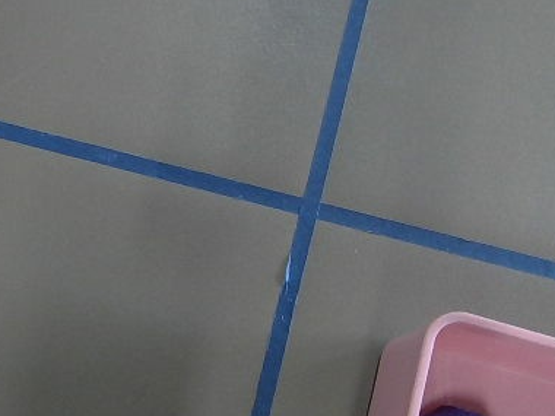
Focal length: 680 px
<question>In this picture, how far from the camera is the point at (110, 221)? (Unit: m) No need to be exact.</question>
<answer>0.38</answer>
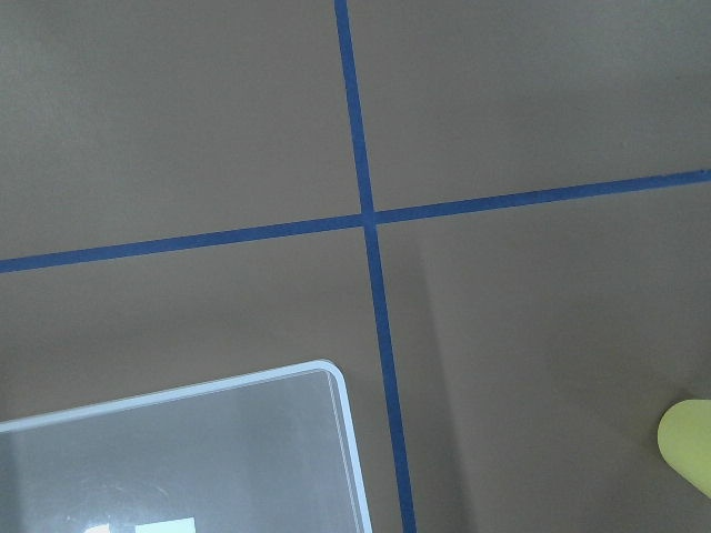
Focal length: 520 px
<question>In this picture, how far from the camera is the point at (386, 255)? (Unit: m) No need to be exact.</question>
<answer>0.40</answer>
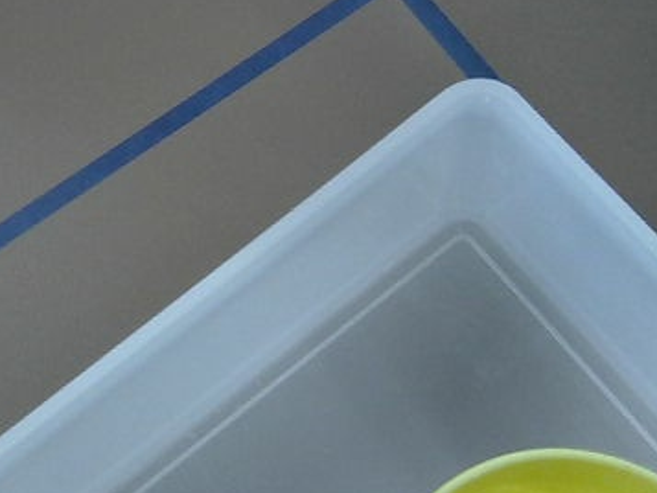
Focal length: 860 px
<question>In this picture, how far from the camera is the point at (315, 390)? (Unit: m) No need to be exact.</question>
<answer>0.32</answer>
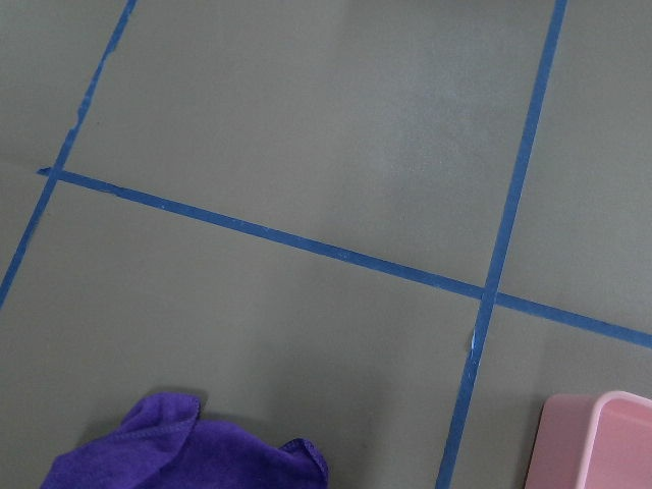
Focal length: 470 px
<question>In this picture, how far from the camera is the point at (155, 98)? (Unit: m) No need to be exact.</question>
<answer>0.44</answer>
